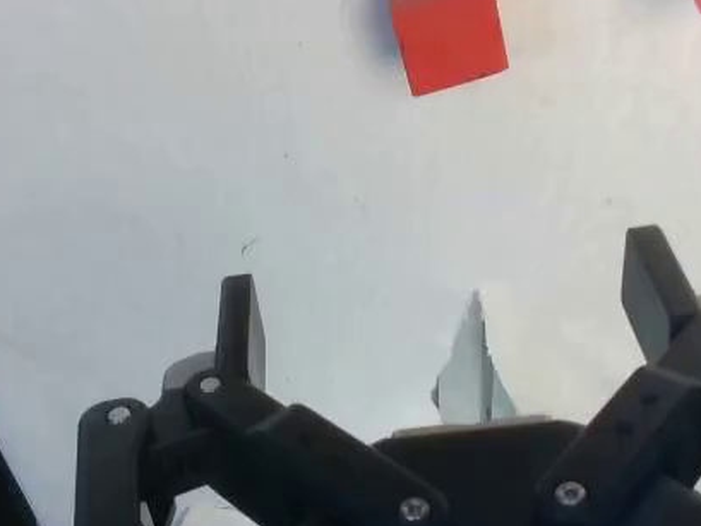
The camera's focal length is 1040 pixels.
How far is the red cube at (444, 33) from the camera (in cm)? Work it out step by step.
Physical span ≈ 5.0 cm
Edges: (399, 42), (501, 22)
Span in the image = sqrt((501 - 399)^2 + (42 - 22)^2) = 104 px
Depth = focal length * physical span / span in the image = 1040 * 5.0 / 104 = 50.0 cm
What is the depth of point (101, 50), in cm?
57.3
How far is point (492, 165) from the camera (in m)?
0.622
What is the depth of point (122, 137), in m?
0.614
